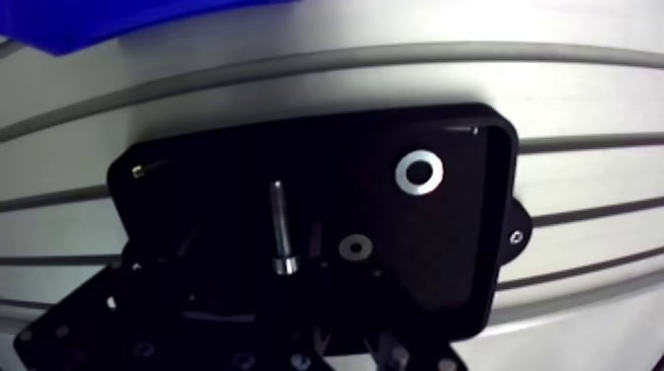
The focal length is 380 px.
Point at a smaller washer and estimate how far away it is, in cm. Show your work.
Position in the image: (351, 253)
Edges: (339, 247), (372, 247)
Apparent size = 372 - 339 = 33 px
True size ≈ 1.7 cm
Depth = focal length × true size / apparent size = 380 × 1.7 / 33 = 19.6 cm
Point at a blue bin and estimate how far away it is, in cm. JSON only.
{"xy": [60, 26], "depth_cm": 10.7}
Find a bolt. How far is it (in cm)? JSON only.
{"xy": [517, 235], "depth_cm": 19.2}
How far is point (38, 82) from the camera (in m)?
0.16
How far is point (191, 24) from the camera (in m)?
0.15
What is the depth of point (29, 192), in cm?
19.3
